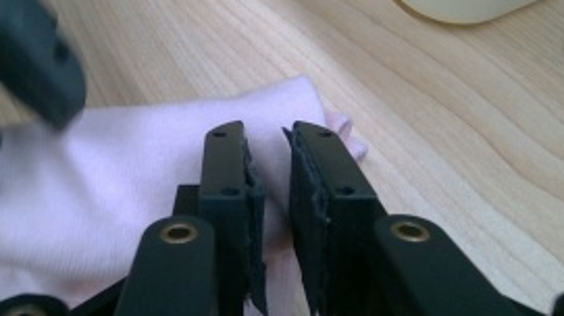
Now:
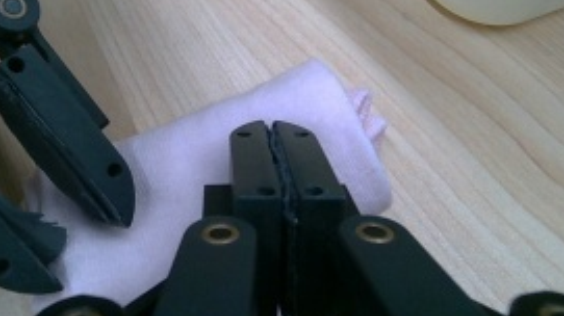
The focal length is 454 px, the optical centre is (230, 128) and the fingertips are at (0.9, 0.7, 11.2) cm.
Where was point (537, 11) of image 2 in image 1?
[509, 6]
